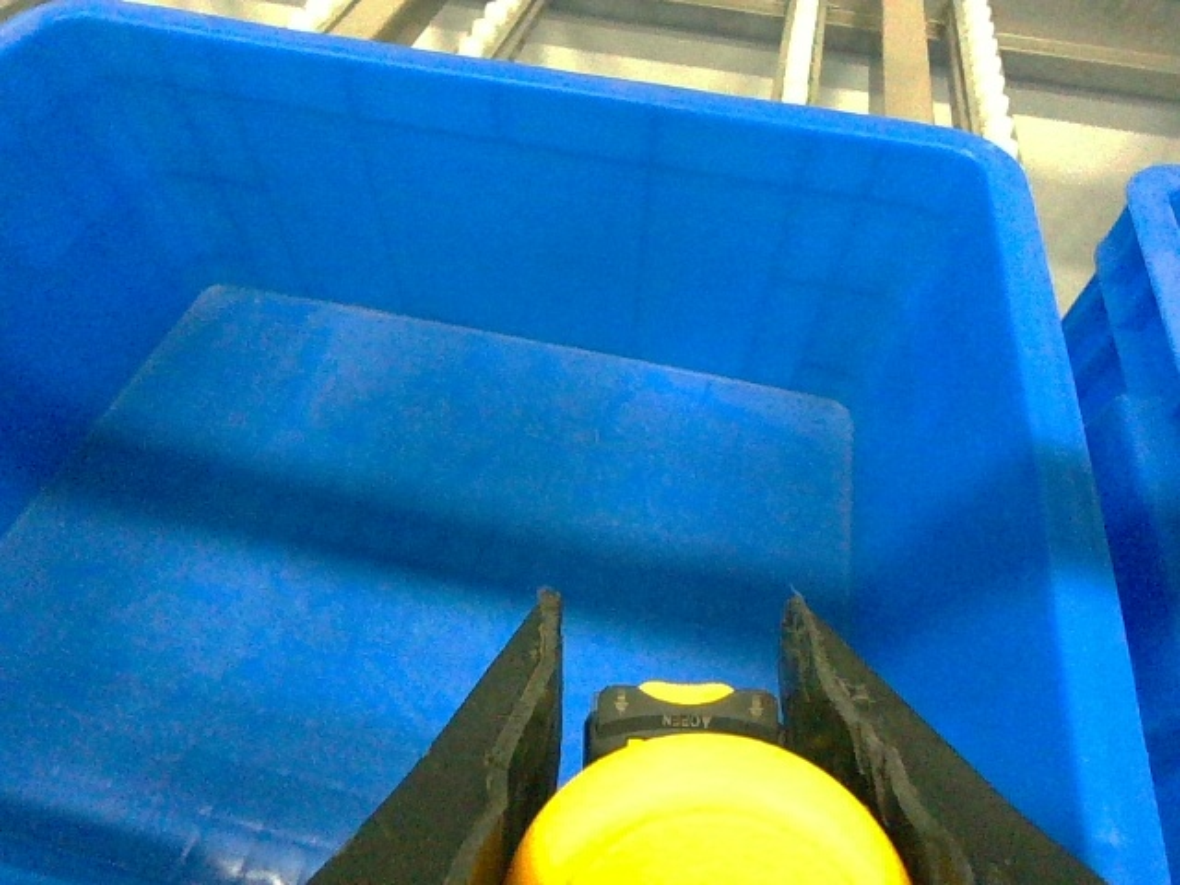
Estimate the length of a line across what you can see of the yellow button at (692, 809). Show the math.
Physical size ≈ 3.2 cm
Endpoints: (544, 809), (865, 809)
Apparent size = 865 - 544 = 321 px
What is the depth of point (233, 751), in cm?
30.6
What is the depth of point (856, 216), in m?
0.33
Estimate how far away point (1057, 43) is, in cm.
84.0
